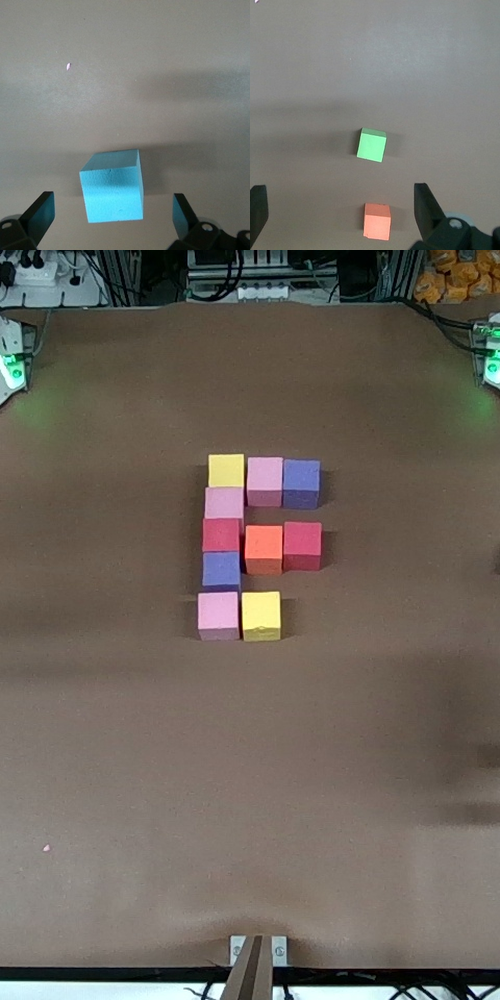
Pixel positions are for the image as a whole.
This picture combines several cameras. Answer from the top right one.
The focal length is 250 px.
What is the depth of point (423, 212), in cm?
12.7
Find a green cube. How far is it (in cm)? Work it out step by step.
Pixel: (372, 144)
Opposite edges: (368, 160), (374, 130)
Apparent span = √((374 − 368)² + (160 − 130)²) = 31 px
Physical span ≈ 7.4 cm
Distance = focal length × physical span ÷ apparent span = 250 × 7.4 ÷ 31 = 59.7 cm
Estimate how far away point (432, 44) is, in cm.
61.1
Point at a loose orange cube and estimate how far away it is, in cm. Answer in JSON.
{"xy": [377, 221], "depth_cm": 60.0}
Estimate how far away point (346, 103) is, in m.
0.629
